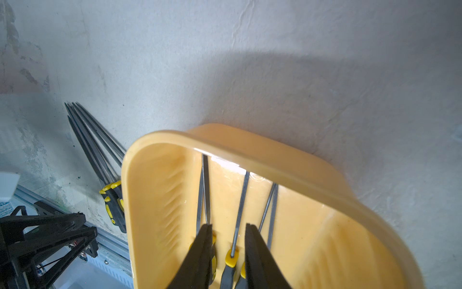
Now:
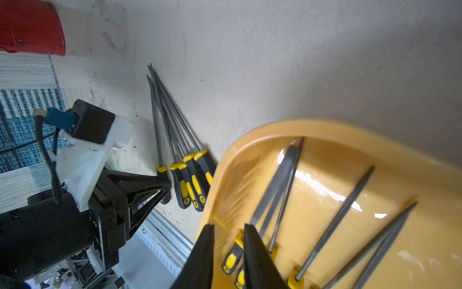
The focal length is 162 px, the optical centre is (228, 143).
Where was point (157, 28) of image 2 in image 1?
[74, 63]
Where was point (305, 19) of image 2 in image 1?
[183, 52]
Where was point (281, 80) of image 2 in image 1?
[180, 98]
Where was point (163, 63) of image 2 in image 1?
[87, 94]
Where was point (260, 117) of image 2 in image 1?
[175, 129]
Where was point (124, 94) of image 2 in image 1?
[56, 127]
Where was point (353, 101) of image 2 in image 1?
[227, 107]
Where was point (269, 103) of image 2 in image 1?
[178, 116]
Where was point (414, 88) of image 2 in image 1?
[256, 94]
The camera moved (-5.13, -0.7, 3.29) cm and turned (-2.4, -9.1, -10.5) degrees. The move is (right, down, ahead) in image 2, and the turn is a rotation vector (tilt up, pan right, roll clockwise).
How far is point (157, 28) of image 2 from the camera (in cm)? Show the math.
Same point in image 1: (74, 63)
Lens distortion: small, but non-square pixels can throw off triangulation
Depth ≈ 17.8 cm
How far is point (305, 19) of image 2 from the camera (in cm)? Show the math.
Same point in image 1: (183, 52)
Lens distortion: small, but non-square pixels can throw off triangulation
Depth ≈ 10.3 cm
